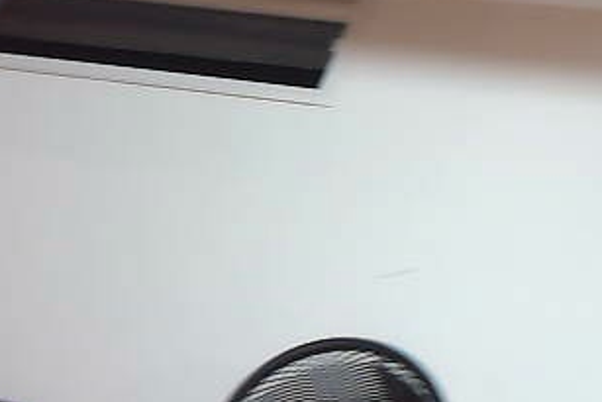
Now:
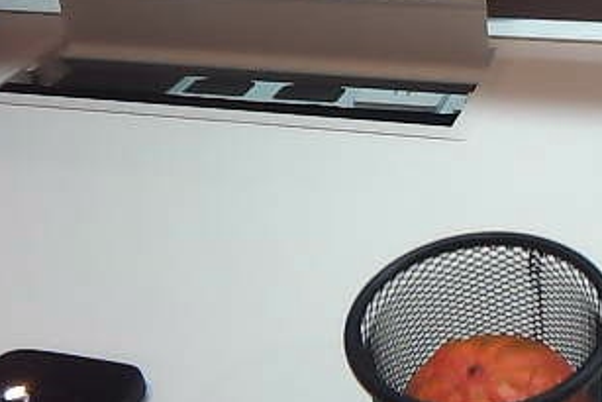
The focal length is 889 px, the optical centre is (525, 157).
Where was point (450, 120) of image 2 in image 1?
[315, 79]
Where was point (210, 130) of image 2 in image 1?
[68, 90]
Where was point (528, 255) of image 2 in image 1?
[374, 359]
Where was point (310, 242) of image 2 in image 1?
[181, 242]
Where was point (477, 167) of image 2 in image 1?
[345, 143]
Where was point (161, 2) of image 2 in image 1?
out of view
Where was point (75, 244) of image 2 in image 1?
out of view
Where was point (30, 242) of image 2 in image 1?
out of view
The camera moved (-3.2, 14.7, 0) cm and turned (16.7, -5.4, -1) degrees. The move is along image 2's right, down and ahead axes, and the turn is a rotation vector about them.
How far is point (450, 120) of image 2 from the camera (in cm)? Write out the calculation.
In image 1: (315, 79)
Lens distortion: small
With the camera's turn undone = (315, 79) rotated by (-16.7, 5.4, 1) degrees = (399, 337)
Parallax in y = 337 - 120 = 217 px
Pixels from centre = 337 - 157 = 180 px
Depth = (focal length * move down - pixels from centre * move ahead) / parallax = (889 * 14.7 - 180 * 0) / 217 = (13068.3 - 0) / 217 = 13068.3 / 217 = 60.2 cm
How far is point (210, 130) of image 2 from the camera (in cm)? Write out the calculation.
In image 1: (68, 90)
Lens distortion: small
With the camera's turn undone = (68, 90) rotated by (-16.7, 5.4, 1) degrees = (161, 343)
Parallax in y = 343 - 130 = 213 px
Pixels from centre = 343 - 157 = 186 px
Depth = (focal length * move down - pixels from centre * move ahead) / parallax = (889 * 14.7 - 186 * 0) / 213 = (13068.3 - 0) / 213 = 13068.3 / 213 = 61.4 cm
